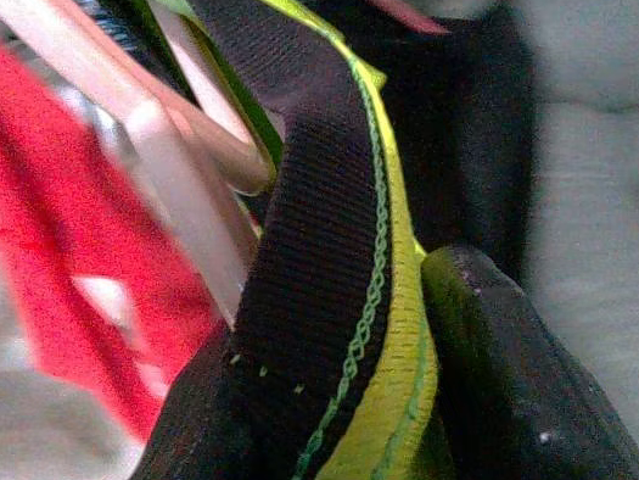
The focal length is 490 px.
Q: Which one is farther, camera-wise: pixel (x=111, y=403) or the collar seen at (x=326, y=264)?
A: pixel (x=111, y=403)
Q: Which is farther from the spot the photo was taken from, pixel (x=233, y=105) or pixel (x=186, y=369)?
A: pixel (x=233, y=105)
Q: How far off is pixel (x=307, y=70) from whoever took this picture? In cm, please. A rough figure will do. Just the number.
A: 7
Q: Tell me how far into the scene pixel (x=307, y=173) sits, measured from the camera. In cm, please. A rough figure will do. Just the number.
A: 6
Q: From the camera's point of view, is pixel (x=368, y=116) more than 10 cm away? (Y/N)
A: N.
